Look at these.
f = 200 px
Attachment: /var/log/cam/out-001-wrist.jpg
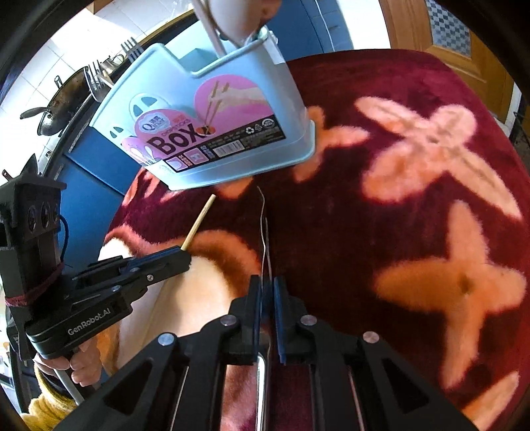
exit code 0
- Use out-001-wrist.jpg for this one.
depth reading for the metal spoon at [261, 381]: 3.7 in
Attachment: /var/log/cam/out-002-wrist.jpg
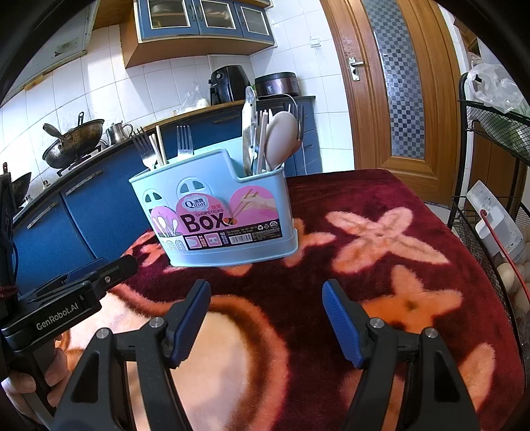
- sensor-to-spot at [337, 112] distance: 49.9 in
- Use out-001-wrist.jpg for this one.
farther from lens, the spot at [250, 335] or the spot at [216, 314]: the spot at [216, 314]
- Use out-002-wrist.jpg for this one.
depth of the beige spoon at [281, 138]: 6.3 in
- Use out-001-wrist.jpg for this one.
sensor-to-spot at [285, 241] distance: 5.2 in
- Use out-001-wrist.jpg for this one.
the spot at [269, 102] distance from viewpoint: 4.6 in
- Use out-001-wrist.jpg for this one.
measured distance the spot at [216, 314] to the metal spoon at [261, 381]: 2.2 in
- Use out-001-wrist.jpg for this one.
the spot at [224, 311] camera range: 5.0 in
